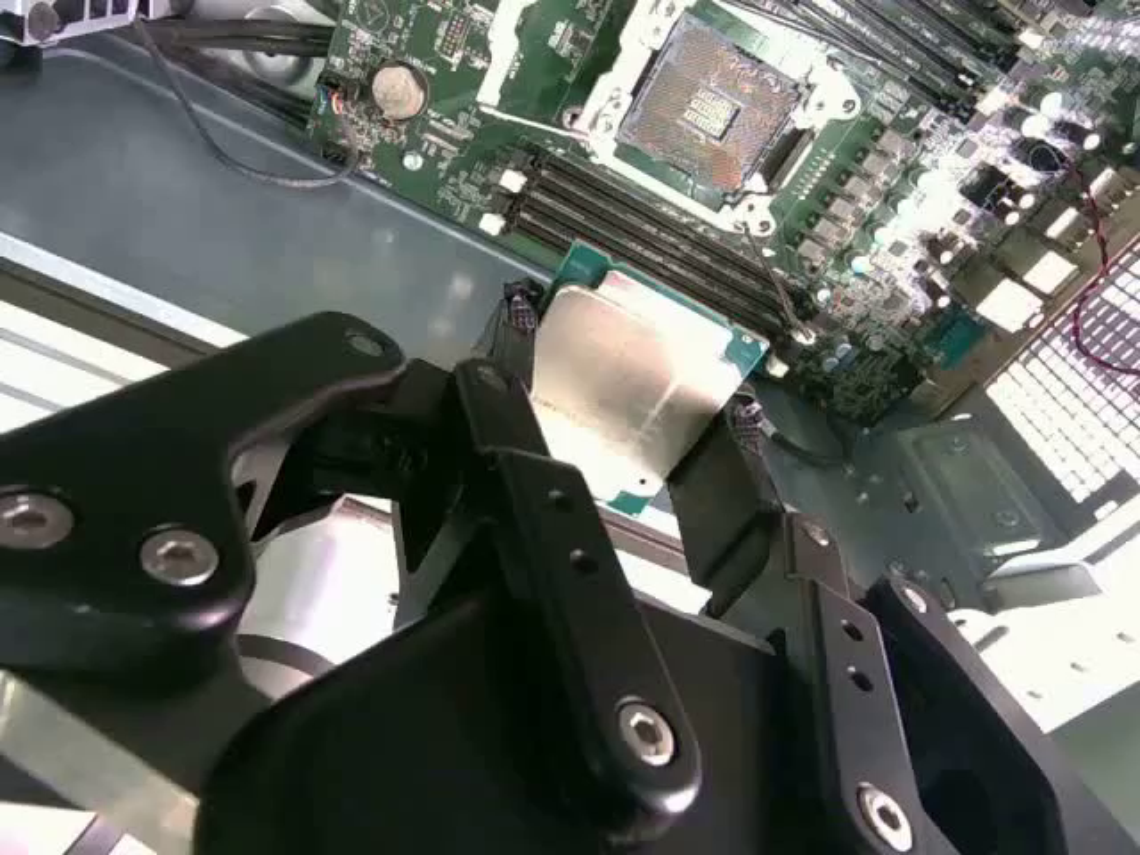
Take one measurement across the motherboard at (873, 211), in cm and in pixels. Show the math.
True size: about 28.2 cm
Endpoints: (431, 211), (1114, 211)
Size in the image = 1114 - 431 = 683 px
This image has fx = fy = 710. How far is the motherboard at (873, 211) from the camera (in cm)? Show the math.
Depth = focal length * true size / size in the image = 710 * 28.2 / 683 = 29.3 cm
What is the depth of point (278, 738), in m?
0.058
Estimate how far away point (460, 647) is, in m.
0.073
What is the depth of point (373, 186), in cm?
30.1
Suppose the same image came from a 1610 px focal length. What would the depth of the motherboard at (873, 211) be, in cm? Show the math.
Depth = focal length * true size / size in the image = 1610 * 28.2 / 683 = 66.5 cm
